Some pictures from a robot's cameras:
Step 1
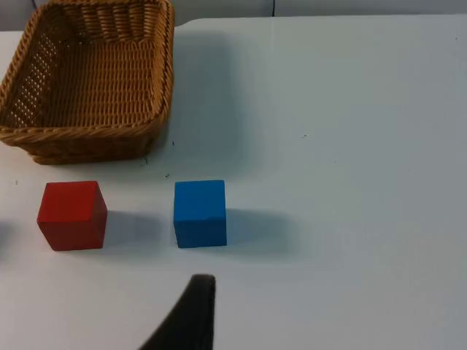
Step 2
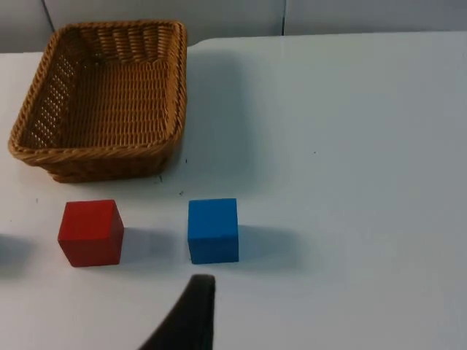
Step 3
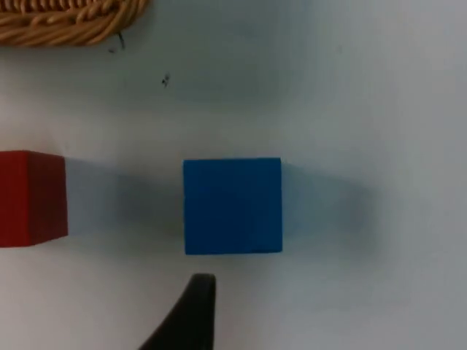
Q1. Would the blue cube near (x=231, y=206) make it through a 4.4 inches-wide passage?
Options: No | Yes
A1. Yes

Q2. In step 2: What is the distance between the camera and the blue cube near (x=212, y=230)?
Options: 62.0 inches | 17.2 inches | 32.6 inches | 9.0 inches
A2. 17.2 inches

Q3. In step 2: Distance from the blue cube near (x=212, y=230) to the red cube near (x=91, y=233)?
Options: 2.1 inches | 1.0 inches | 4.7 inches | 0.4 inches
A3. 4.7 inches

